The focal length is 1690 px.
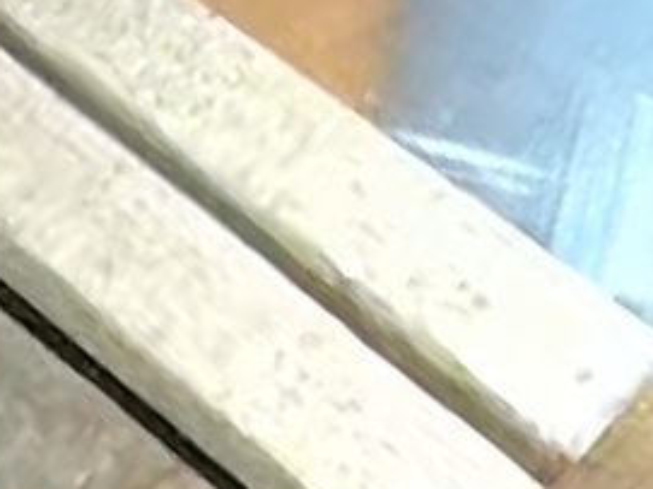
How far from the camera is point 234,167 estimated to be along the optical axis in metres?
0.661

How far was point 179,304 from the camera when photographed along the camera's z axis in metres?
0.618

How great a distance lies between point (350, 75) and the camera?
77.2 centimetres

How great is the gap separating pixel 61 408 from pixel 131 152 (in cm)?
10.7

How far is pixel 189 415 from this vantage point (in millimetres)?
609

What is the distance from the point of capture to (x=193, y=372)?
1.984 ft

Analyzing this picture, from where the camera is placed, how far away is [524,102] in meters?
0.764

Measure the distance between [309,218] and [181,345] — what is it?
80 mm

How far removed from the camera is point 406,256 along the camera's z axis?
0.655 meters

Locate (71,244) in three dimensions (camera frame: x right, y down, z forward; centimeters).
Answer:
(-9.5, 0.0, 63.0)

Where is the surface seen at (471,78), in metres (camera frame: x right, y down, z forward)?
(0.066, -0.076, 0.776)

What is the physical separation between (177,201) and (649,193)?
21.1cm

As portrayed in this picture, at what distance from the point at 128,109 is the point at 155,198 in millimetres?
46

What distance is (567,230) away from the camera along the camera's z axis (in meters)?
0.714

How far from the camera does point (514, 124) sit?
0.755 metres

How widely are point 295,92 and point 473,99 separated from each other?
0.353 ft

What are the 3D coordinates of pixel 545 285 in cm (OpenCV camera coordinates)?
(8.5, 1.6, 66.2)

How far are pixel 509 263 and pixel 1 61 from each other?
22.2 cm
